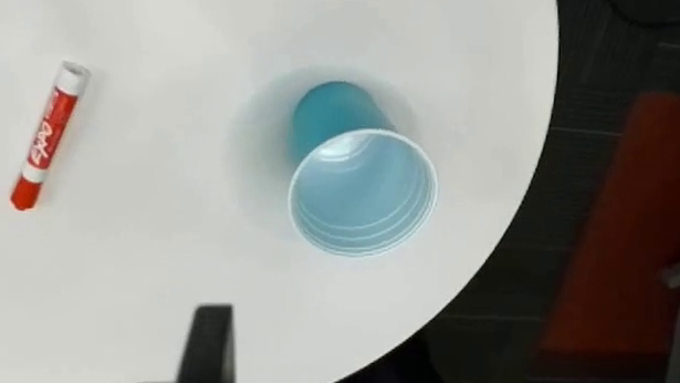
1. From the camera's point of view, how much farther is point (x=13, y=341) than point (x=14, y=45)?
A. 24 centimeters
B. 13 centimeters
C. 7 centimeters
B
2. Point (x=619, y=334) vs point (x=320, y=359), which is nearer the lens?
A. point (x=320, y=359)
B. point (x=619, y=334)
A
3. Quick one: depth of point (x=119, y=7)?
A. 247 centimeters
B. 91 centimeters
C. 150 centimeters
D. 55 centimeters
D
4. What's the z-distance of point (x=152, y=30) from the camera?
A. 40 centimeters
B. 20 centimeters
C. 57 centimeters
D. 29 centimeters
C
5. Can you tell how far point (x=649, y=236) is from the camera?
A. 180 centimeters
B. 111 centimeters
A
